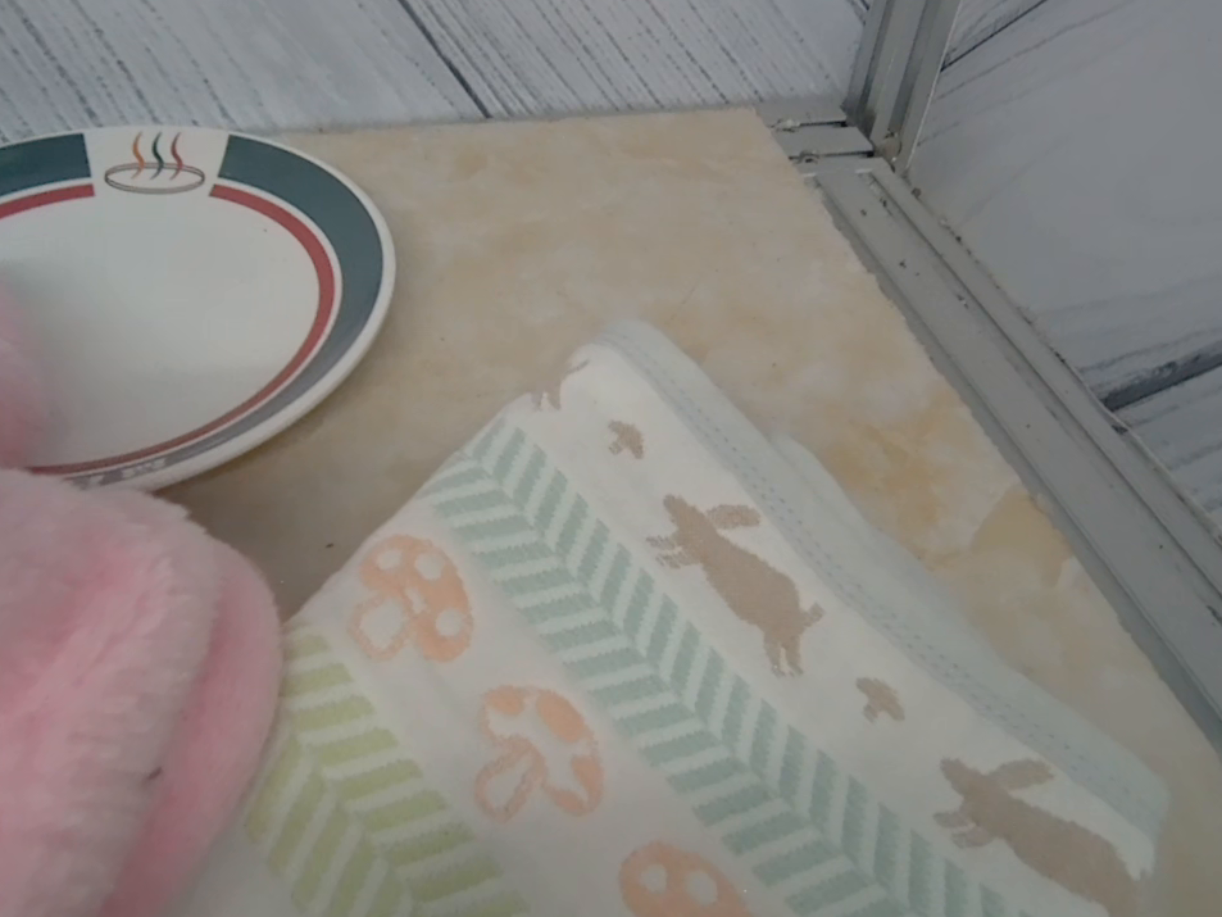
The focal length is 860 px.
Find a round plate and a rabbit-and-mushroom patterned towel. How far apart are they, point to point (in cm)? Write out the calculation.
Round plate: at (195, 258), depth ≈ 27.1 cm
Rabbit-and-mushroom patterned towel: at (657, 867), depth ≈ 14.7 cm
Offset across the image ≈ 18.5 cm
Depth offset = 27.1 − 14.7 = 12.4 cm
Distance = √(offset across the image² + depth offset²) = √(18.5² + 12.4²) = 22.3 cm
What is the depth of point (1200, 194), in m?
0.31
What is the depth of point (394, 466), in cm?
23.3
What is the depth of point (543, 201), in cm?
33.1
